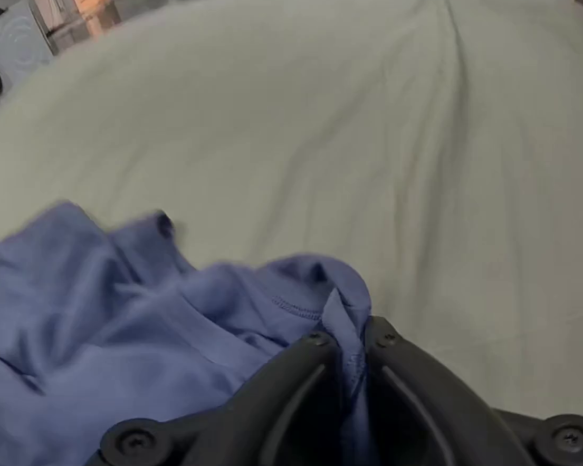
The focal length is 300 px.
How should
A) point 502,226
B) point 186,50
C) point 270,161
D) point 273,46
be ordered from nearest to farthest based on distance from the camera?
point 502,226, point 270,161, point 273,46, point 186,50

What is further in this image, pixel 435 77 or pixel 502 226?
pixel 435 77

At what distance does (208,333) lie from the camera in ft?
0.455

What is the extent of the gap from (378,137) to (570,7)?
770 millimetres

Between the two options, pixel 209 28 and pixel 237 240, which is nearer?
pixel 237 240

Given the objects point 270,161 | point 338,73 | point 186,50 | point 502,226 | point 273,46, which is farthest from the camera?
point 186,50

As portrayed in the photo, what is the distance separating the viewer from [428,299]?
162mm

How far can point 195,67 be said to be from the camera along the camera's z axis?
371 mm

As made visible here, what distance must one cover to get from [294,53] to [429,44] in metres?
0.177

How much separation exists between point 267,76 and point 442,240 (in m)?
0.266

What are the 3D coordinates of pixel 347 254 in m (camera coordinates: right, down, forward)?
(0.035, 0.014, 0.188)

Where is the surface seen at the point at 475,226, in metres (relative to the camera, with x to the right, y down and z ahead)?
(0.122, -0.001, 0.175)

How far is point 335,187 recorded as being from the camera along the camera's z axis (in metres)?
0.216

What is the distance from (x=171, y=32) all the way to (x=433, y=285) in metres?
0.641

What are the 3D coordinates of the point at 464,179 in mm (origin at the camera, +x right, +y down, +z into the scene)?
(127, -38, 194)

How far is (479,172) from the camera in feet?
0.636

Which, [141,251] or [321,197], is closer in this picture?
[141,251]

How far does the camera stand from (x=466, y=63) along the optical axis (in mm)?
270

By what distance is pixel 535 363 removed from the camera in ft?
0.405

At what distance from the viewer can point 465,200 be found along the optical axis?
186 millimetres

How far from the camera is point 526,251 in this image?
0.156 meters

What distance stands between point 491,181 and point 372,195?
0.308 feet

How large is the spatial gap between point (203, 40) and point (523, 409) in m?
0.591
